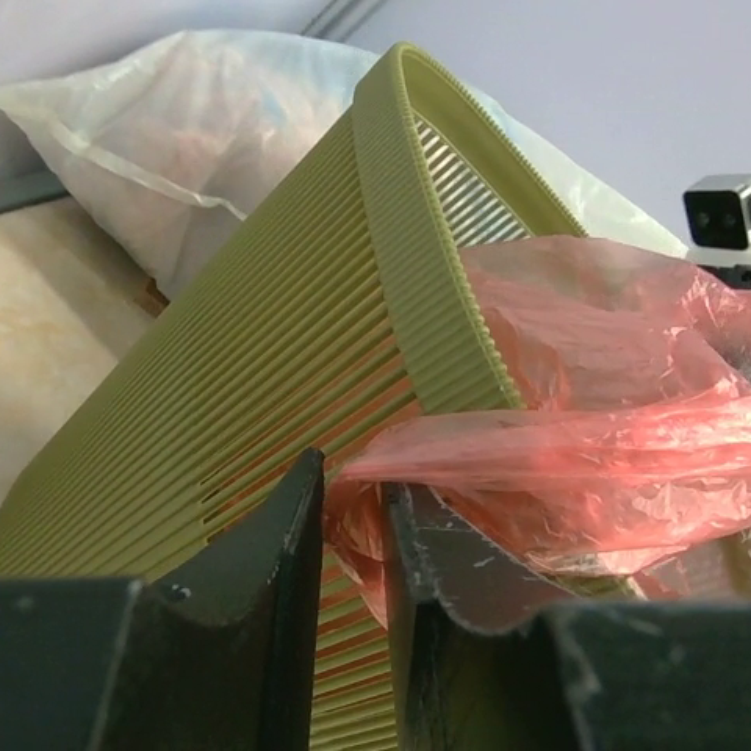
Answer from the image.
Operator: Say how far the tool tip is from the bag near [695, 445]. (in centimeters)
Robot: 7.1 centimeters.
